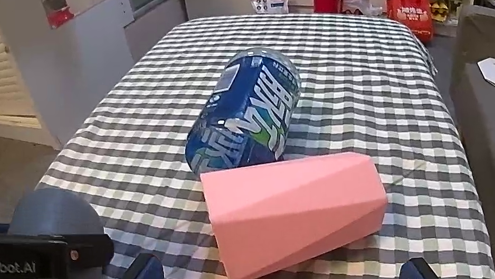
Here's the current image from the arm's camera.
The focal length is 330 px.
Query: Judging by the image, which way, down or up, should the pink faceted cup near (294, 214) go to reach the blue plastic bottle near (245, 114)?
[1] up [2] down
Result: [1]
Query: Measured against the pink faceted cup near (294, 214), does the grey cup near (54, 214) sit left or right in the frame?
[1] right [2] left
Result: [2]
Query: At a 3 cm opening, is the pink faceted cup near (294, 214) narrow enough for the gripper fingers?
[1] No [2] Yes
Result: [1]
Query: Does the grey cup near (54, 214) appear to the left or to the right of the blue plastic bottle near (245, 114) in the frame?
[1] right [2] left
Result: [2]
